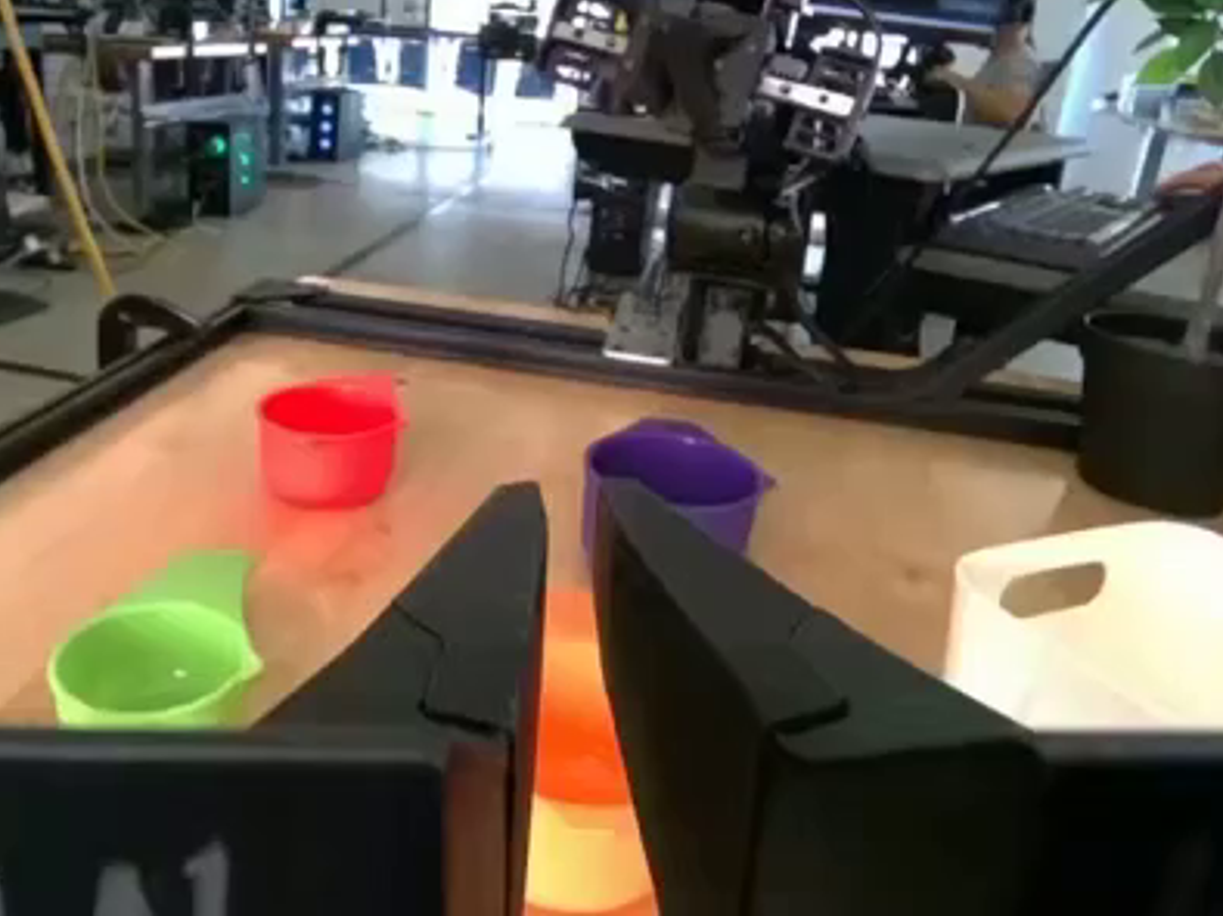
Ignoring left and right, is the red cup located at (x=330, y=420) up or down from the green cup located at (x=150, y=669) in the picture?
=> Up
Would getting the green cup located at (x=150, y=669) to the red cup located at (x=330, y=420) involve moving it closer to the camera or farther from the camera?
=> Farther
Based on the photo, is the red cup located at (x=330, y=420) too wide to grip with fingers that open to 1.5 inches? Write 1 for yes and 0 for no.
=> 1
